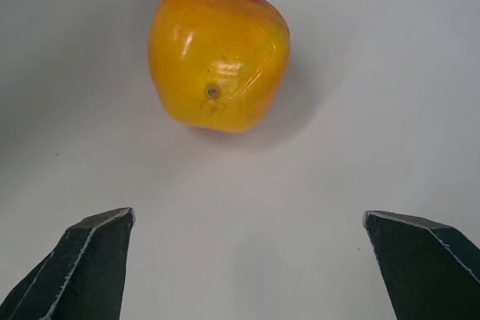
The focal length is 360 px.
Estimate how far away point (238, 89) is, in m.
0.155
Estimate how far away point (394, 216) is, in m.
0.090
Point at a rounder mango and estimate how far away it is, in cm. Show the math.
Position in the image: (217, 55)
Opposite edges: (150, 36), (281, 79)
Span in pixels = sqrt((281 - 150)**2 + (79 - 36)**2) = 138 px
Real span ~ 6.1 cm
Distance from the camera = focal length * real span / span in pixels = 360 * 6.1 / 138 = 15.9 cm
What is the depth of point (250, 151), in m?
0.205
